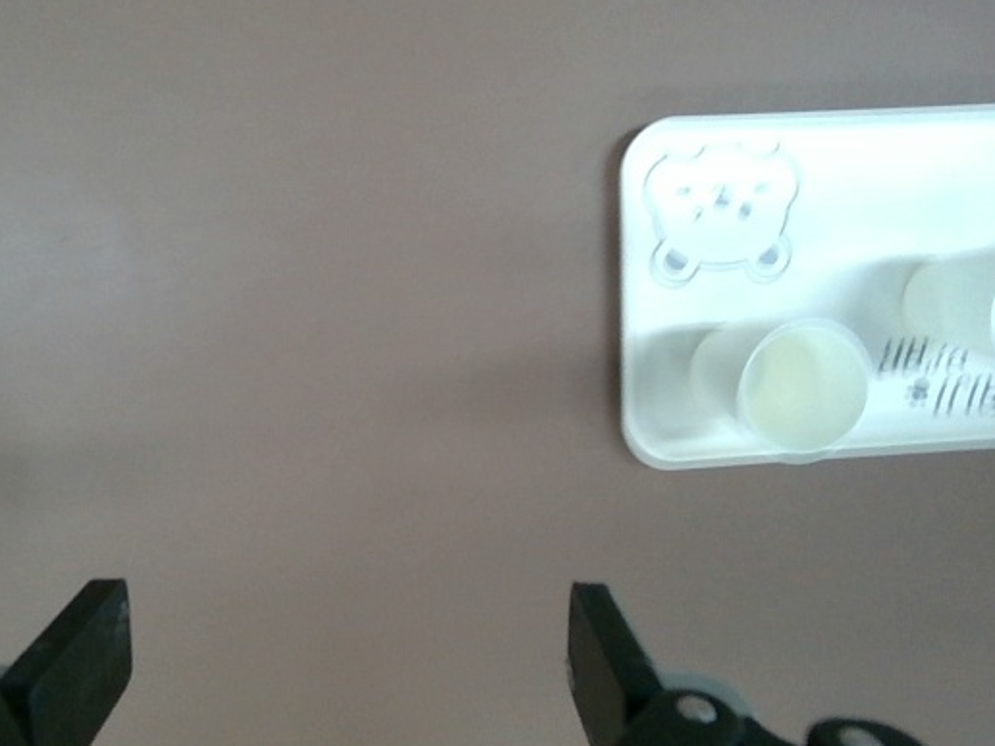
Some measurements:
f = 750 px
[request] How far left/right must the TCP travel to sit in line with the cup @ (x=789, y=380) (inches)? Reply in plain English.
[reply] Taken left-right from the claw, the cup @ (x=789, y=380) is located 10.1 in right.
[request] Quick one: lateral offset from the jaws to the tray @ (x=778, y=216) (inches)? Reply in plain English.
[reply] To line the gripper up with the tray @ (x=778, y=216), it needs to move 10.1 in right.
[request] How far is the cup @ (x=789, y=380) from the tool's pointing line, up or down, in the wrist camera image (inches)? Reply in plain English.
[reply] In end-effector coordinates, the vertical delta from the gripper's pointing axis to the cup @ (x=789, y=380) is 0.4 in up.
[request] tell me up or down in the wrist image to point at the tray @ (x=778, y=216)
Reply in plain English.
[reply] To line up on the tray @ (x=778, y=216), the camera view shows the gripper should go up.
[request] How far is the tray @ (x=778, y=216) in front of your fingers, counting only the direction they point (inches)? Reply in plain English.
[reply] Only counting the approach direction, the tray @ (x=778, y=216) is forward of the fingertip plane by 12.9 in.
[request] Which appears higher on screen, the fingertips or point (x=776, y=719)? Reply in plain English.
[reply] The fingertips are higher in the image.
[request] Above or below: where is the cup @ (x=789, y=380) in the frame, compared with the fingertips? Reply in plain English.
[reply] The cup @ (x=789, y=380) appears above the fingertips in the frame.
